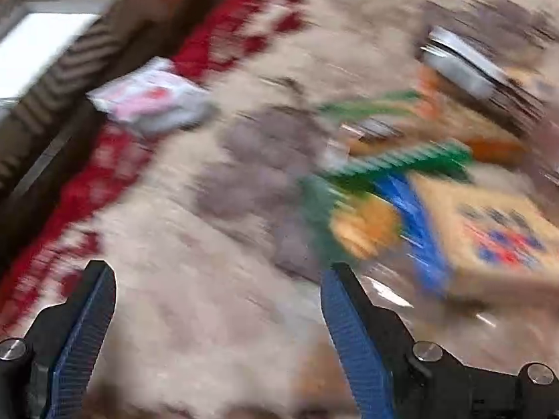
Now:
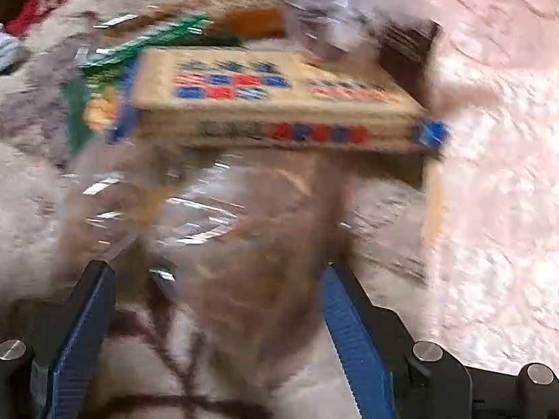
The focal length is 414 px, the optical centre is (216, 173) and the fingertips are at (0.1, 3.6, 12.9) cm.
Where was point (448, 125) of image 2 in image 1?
out of view
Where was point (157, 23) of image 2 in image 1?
[412, 141]
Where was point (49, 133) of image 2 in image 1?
[272, 229]
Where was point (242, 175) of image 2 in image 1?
[506, 330]
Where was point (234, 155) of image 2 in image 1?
[501, 311]
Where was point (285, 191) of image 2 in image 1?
[532, 345]
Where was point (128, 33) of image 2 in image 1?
[380, 144]
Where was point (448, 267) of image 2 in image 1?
out of view
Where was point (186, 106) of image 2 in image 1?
[490, 272]
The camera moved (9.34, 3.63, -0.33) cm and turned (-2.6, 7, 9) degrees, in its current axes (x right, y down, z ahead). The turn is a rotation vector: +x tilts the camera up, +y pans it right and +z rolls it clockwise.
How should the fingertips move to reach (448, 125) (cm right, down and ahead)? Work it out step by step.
Match in image 1: out of view, so can't triangulate
Depth by eye ≈ 14.0 cm
Right of the camera ≈ 8.9 cm
Down from the camera ≈ -1.8 cm
From the fingertips = (right, down, depth) − fingertips = (8.9, -1.8, 14.0) − (0.1, 3.6, 12.9) = (8.8, -5.4, 1.1) cm
Between the fingers? no
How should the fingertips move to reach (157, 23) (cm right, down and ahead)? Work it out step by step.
Match in image 1: (412, 141)
Lens distortion: too large to triangulate
Depth by eye ≈ 18.5 cm
Right of the camera ≈ -2.8 cm
Down from the camera ≈ -7.1 cm
From the fingertips = (right, down, depth) − fingertips = (-2.8, -7.1, 18.5) − (0.1, 3.6, 12.9) = (-2.9, -10.7, 5.6) cm
Between the fingers? no
